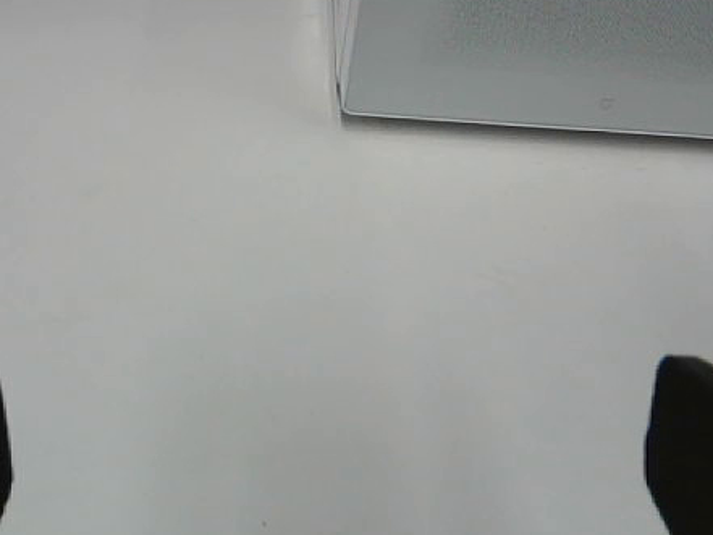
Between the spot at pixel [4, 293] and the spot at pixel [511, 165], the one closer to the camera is the spot at pixel [4, 293].
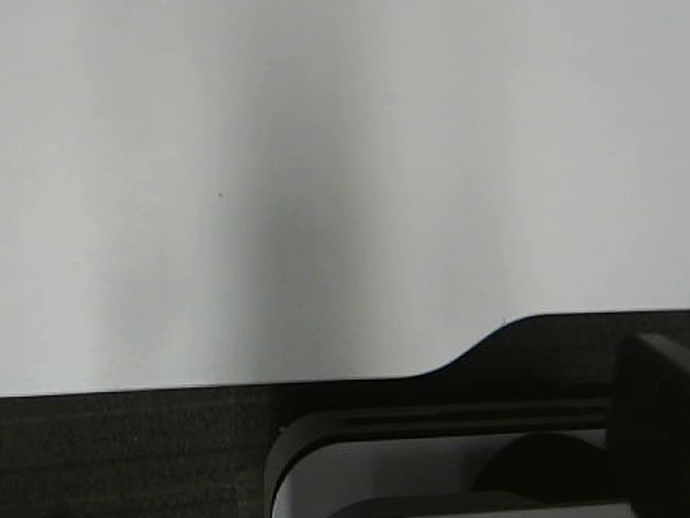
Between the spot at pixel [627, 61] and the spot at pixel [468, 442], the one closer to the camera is the spot at pixel [627, 61].
